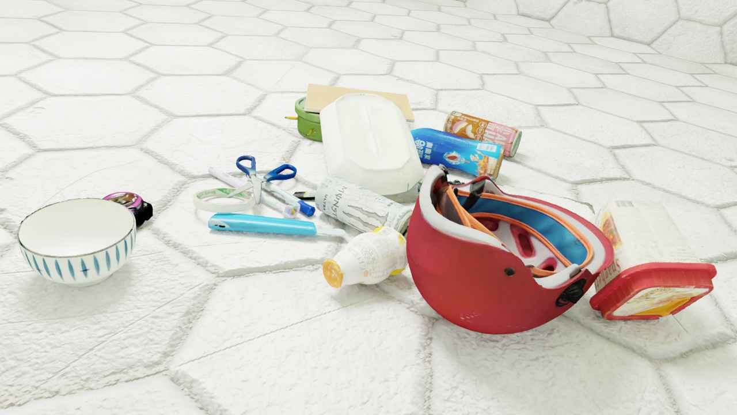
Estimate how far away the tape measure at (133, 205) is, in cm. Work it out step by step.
Endpoints: (116, 192), (148, 220)
Real size ~ 5.6 cm
Size in the image = sqrt((148 - 116)**2 + (220 - 192)**2) = 43 px
Focal length ~ 530 px
Depth = focal length * real size / size in the image = 530 * 5.6 / 43 = 69.0 cm
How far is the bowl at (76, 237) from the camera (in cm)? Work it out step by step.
Endpoints: (18, 240), (135, 240)
Real size ~ 13.3 cm
Size in the image = 135 - 18 = 117 px
Depth = focal length * real size / size in the image = 530 * 13.3 / 117 = 60.2 cm
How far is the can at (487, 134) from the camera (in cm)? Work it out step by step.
Endpoints: (445, 121), (518, 145)
Real size ~ 15.3 cm
Size in the image = sqrt((518 - 445)**2 + (145 - 121)**2) = 77 px
Depth = focal length * real size / size in the image = 530 * 15.3 / 77 = 105.3 cm
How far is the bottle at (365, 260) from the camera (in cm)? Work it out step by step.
Endpoints: (325, 278), (405, 240)
Real size ~ 10.9 cm
Size in the image = sqrt((405 - 325)**2 + (278 - 240)**2) = 89 px
Depth = focal length * real size / size in the image = 530 * 10.9 / 89 = 64.9 cm
